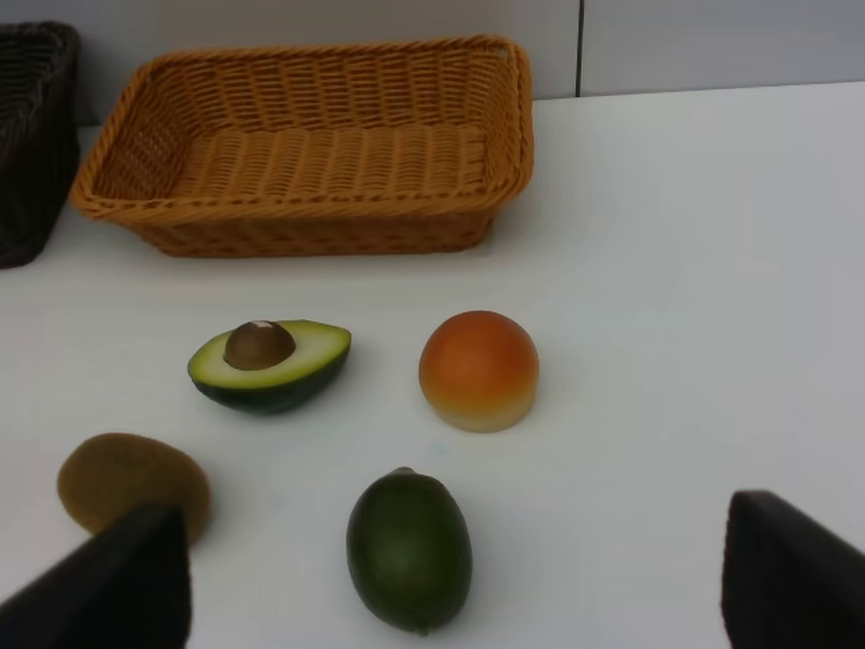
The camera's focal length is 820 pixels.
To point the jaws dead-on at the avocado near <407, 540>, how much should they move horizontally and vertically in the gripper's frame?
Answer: Roughly 0.009 meters left and 0.147 meters down.
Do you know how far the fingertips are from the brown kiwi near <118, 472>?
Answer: 0.322 meters, roughly.
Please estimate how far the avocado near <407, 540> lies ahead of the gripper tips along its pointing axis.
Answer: About 0.192 meters.
